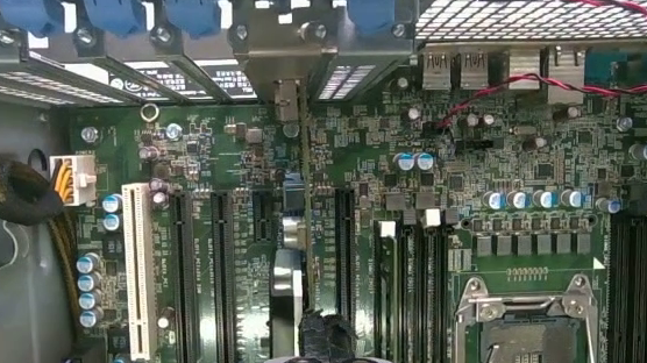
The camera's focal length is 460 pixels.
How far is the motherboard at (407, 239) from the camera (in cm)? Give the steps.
Physical size: about 27.4 cm
Endpoints: (78, 230), (611, 245)
Size in the image = sqrt((611 - 78)^2 + (245 - 230)^2) = 533 px
Distance from the camera = focal length * physical size / size in the image = 460 * 27.4 / 533 = 23.6 cm
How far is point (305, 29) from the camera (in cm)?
11.8
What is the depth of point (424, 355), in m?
0.237
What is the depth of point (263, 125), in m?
0.229
